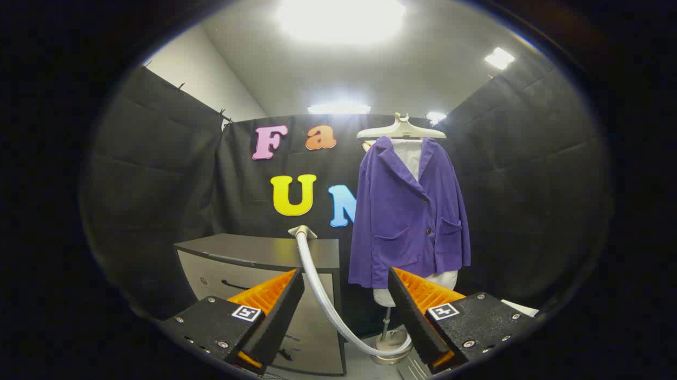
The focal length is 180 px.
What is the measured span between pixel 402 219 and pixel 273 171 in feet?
3.180

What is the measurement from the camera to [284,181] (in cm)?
118.4

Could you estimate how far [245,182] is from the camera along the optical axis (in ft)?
3.709

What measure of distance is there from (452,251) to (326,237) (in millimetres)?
783

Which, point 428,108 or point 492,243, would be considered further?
point 428,108

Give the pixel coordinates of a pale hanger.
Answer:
[400,129]

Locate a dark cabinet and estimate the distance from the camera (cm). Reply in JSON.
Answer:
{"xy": [264, 253], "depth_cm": 43.8}

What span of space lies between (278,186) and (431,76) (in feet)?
9.368

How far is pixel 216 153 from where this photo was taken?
1.150m

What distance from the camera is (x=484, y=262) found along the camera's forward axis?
2.187 ft

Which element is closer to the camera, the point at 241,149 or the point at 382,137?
the point at 382,137

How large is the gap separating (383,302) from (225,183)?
4.067 ft

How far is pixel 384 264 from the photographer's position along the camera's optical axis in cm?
51.1

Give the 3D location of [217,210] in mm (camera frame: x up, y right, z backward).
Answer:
(-158, -858, -1031)

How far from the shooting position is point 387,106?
118.64 inches

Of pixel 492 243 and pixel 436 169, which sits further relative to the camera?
pixel 492 243

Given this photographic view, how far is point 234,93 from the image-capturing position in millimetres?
1803

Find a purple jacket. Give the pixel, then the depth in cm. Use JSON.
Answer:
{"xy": [409, 216], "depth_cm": 54.6}

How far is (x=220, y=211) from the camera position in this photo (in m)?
1.041

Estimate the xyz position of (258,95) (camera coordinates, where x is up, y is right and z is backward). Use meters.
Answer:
(1.887, -1.388, -2.418)
